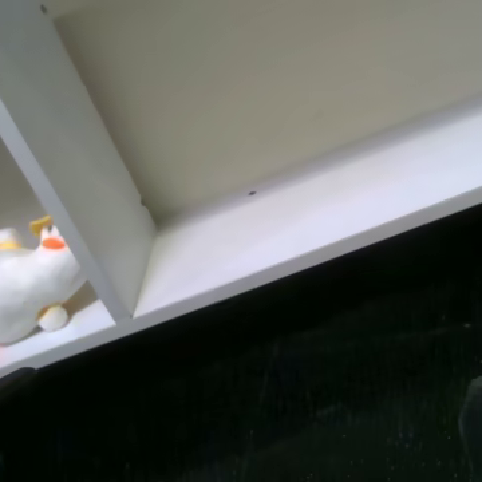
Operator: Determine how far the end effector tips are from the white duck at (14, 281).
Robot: 0.304 meters.
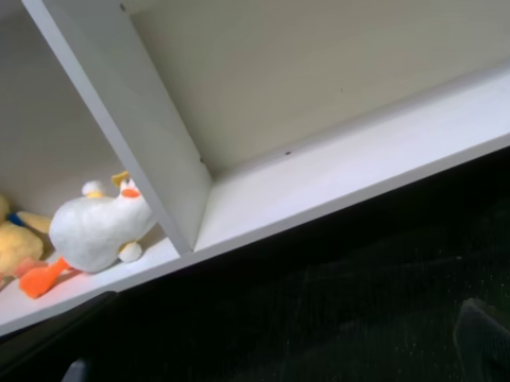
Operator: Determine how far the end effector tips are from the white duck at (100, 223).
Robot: 0.304 meters.
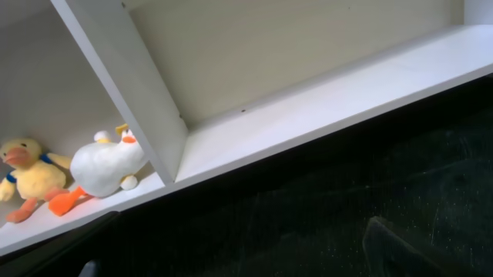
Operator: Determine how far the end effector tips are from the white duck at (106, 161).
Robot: 0.304 meters.
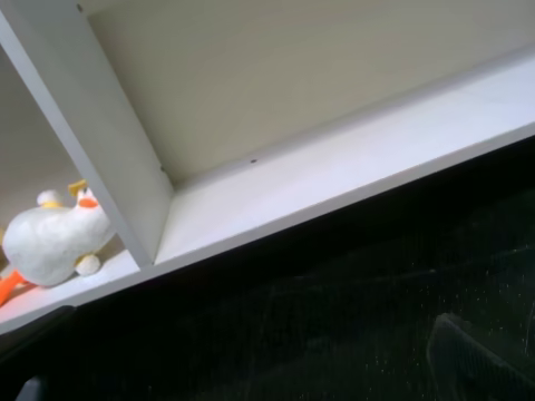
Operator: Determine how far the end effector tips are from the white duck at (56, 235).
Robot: 0.304 meters.
